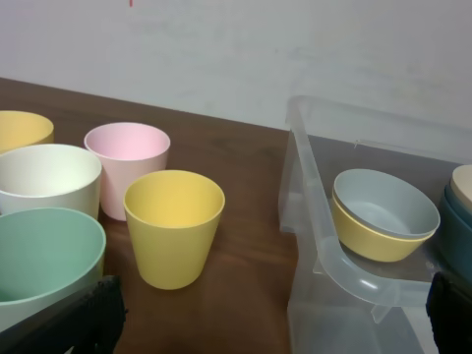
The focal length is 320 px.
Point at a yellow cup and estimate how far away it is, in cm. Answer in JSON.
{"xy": [174, 201], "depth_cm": 29.2}
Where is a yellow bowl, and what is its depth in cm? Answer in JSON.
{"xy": [373, 245], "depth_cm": 32.5}
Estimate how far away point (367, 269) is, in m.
0.346
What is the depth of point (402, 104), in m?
0.594
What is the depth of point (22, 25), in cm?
52.0
